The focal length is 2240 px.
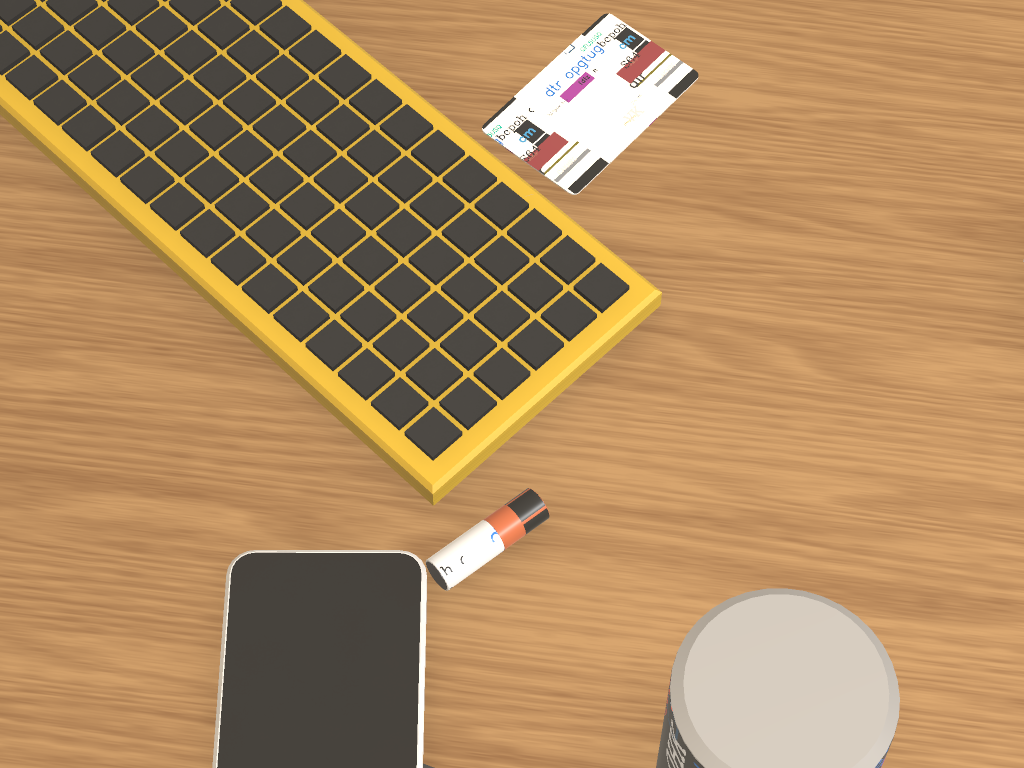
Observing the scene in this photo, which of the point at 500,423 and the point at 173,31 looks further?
the point at 173,31

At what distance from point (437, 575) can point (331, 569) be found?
0.133ft

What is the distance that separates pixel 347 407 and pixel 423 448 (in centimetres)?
3.6

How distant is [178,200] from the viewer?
3.043ft

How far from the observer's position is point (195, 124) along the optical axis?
947 millimetres

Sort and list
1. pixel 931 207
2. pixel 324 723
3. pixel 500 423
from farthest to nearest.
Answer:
1. pixel 931 207
2. pixel 500 423
3. pixel 324 723

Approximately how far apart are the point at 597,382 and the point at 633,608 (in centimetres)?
10.0

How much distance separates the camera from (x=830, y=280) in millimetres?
928

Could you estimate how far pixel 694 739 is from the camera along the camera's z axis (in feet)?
2.34

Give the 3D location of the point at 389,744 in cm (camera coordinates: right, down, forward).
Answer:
(-4.5, 13.1, 81.7)

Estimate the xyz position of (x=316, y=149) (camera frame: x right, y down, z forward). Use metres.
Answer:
(-0.082, -0.098, 0.941)

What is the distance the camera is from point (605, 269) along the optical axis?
2.988 feet

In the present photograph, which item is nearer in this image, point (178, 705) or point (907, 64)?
point (178, 705)

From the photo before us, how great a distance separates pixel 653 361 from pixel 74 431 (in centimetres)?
23.4

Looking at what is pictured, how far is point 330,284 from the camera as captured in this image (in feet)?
2.98

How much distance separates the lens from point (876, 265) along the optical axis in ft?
3.06

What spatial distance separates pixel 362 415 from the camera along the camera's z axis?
0.88 meters
